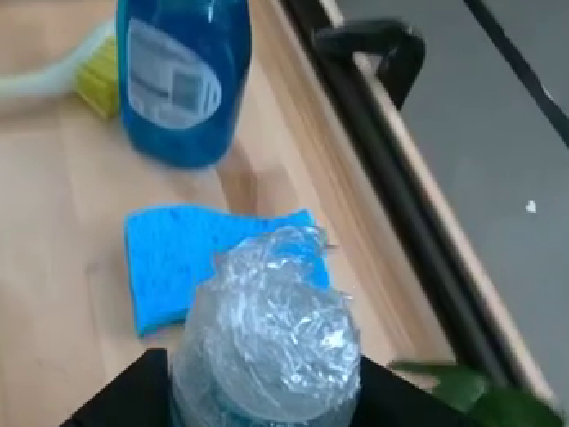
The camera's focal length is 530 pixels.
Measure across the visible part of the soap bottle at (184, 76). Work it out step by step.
Actual span ≈ 7.1 cm
Edge pixels: (120, 76), (246, 76)
Apparent span = 246 − 120 = 126 px
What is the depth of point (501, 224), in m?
1.422
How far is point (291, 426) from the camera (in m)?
0.081
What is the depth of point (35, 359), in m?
0.262
